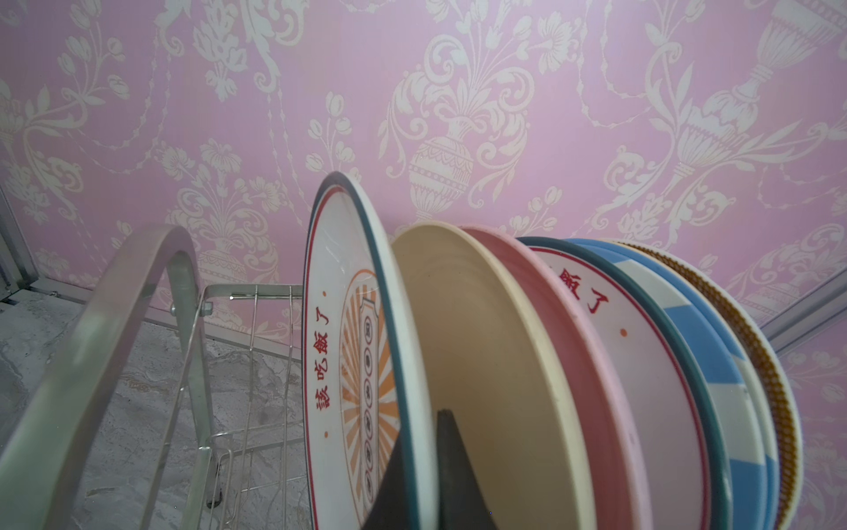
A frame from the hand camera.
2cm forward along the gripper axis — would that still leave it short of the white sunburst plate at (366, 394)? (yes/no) yes
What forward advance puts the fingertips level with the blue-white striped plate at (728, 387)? The blue-white striped plate at (728, 387) is 3.2cm ahead.
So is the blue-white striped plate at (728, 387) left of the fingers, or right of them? Pretty sure it's right.
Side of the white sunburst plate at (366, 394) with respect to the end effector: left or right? Left, I think.
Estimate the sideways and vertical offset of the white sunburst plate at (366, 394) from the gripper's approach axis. Move the gripper 2.9cm left and 3.2cm down.
